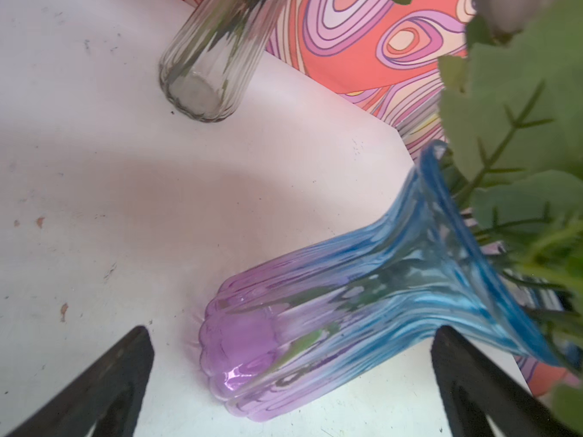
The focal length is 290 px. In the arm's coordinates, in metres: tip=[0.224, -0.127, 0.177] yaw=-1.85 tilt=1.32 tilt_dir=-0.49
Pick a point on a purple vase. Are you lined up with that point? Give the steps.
Purple vase: at (323, 328)
Where the gripper would land if lowered vertically: (127, 411)
Offset right in the picture ≈ 0.062 m
Offset up in the picture ≈ 0.030 m
Picture right, in the arm's axes = (cos(yaw), sin(yaw)) = (cos(-1.85), sin(-1.85)) = (-0.276, -0.961)
Picture up, in the arm's axes = (-sin(yaw), cos(yaw)) = (0.961, -0.276)
Move = offset right × picture right + offset up × picture up = 0.062 × (-0.276, -0.961) + 0.030 × (0.961, -0.276) = (0.012, -0.068) m
Goal = tip + move = (0.224, -0.127) + (0.012, -0.068) = (0.236, -0.195) m
Distance to move = √(0.012² + (-0.068)²) = 0.069 m
Lined up (within 0.02 m)? 0.069 ≥ 0.02, so no
